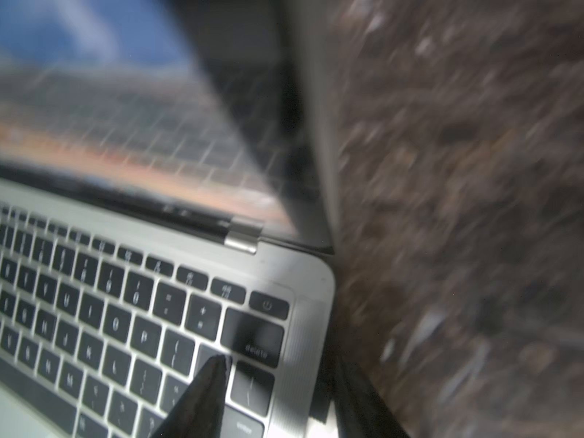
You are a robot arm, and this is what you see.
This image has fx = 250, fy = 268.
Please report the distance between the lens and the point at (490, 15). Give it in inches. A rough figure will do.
Approx. 4 inches.

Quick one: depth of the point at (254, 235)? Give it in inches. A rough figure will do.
Approx. 4 inches.

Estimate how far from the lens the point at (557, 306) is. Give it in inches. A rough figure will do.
Approx. 3 inches.

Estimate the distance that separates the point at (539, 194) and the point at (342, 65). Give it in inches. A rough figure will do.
Approx. 3 inches.

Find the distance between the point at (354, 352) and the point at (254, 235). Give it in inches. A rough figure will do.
Approx. 2 inches.

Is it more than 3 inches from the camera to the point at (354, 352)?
Yes.

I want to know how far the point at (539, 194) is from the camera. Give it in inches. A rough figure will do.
Approx. 3 inches.

